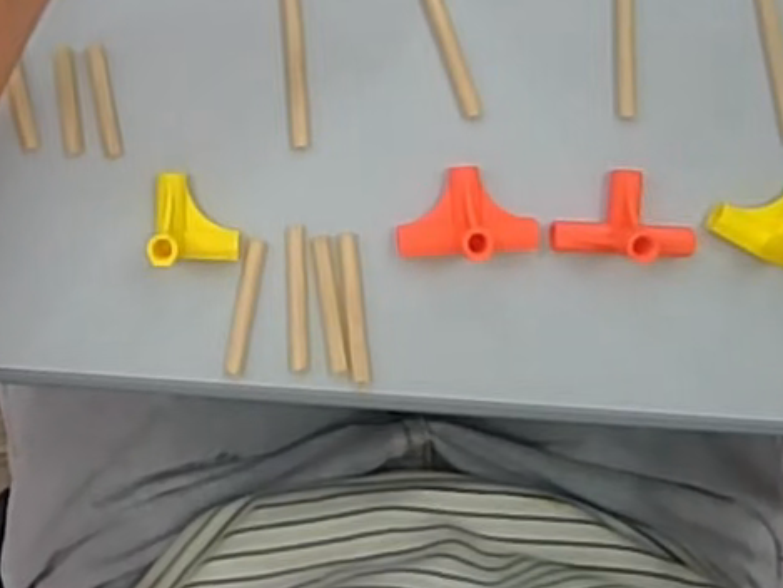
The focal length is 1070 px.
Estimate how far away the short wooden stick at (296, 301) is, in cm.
32.8
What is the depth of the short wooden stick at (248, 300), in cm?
32.9
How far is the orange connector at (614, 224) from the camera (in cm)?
31.7
